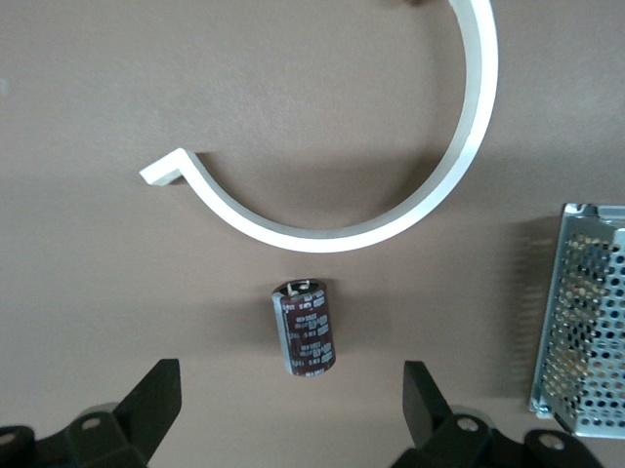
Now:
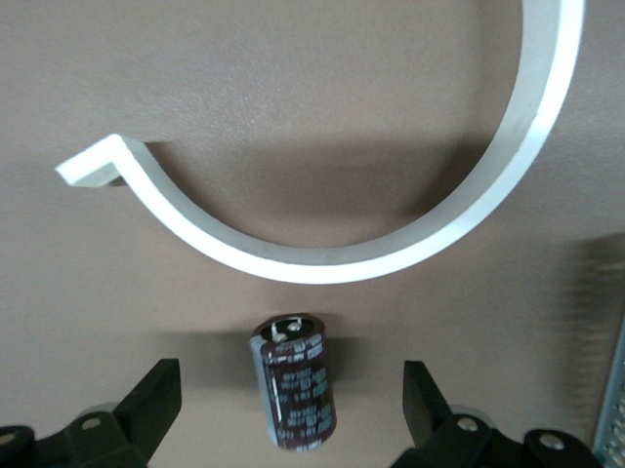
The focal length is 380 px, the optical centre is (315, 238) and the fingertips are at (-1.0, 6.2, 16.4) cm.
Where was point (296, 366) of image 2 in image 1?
[305, 312]
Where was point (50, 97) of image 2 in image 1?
[128, 121]
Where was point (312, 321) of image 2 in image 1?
[317, 283]
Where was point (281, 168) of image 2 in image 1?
[294, 170]
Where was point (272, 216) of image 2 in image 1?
[288, 206]
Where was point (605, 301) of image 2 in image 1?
[537, 268]
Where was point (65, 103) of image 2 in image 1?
[139, 126]
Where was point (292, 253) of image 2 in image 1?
[302, 231]
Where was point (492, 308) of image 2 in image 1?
[452, 274]
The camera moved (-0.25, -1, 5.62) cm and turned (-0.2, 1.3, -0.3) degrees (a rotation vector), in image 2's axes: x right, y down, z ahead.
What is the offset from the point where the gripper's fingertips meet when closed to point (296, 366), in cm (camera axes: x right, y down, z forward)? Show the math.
Same point in image 1: (305, 312)
Lens distortion: small
Without the rotation = (305, 312) rotated by (0.2, -1.3, 0.3) degrees = (296, 311)
Shift in y = 311 − 366 = -55 px
Pixels from centre = 311 − 238 = 73 px
Depth = (focal length × move down − pixels from centre × move ahead) ÷ shift = (380 × (-1) − 73 × 5.62) ÷ (-55) = (-380 − 410.26) ÷ (-55) = -790.26 ÷ (-55) = 14.4 cm
Right of the camera = (x − centre x) × depth ÷ focal length = (296 − 315) × 14.4 ÷ 380 = -0.7 cm
Down from the camera = (y − centre y) × depth ÷ focal length = (366 − 238) × 14.4 ÷ 380 = 4.9 cm
Offset = (right, down, depth) − fingertips = (-0.7, 4.9, 14.4) − (-1.0, 6.2, 16.4) = (0.3, -1.3, -2.0) cm
Between the fingers? maybe
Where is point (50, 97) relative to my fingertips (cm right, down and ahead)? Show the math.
Same point in image 1: (128, 121)
Lens distortion: small
Without the rotation = (128, 121) rotated by (0.2, -1.3, 0.3) degrees = (118, 117)
Shift in x = 118 − 50 = 68 px
Pixels from centre = 118 − 315 = -197 px
Depth = (focal length × move right − pixels from centre × move ahead) ÷ shift = (380 × (-0.25) − (-197) × 5.62) ÷ 68 = (-95 − (-1107.14)) ÷ 68 = 1012.14 ÷ 68 = 14.9 cm
Right of the camera ≈ -10.5 cm
Down from the camera ≈ -5.7 cm
Offset = (right, down, depth) − fingertips = (-10.5, -5.7, 14.9) − (-1.0, 6.2, 16.4) = (-9.5, -11.9, -1.5) cm
Between the fingers? no
